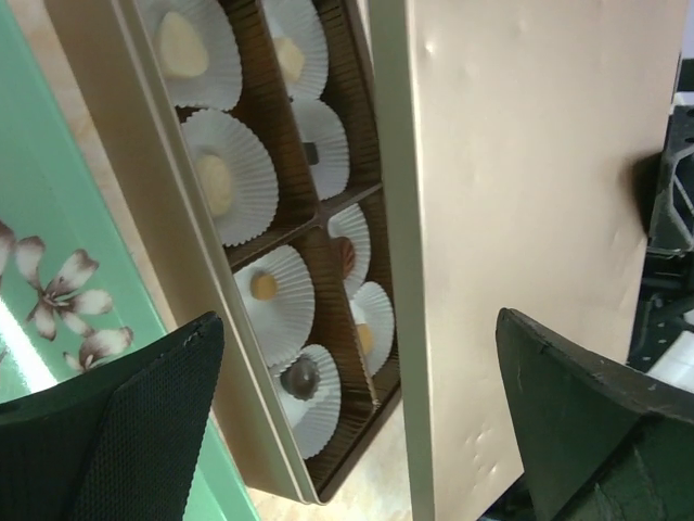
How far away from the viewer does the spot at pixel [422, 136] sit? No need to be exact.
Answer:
about 14 cm
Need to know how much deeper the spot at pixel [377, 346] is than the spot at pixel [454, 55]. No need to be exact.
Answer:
about 28 cm
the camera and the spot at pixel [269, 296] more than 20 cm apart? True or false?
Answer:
true
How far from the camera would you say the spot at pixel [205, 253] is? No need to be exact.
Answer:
about 24 cm
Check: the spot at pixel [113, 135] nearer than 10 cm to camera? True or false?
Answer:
false
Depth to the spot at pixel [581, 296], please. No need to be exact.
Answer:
about 25 cm
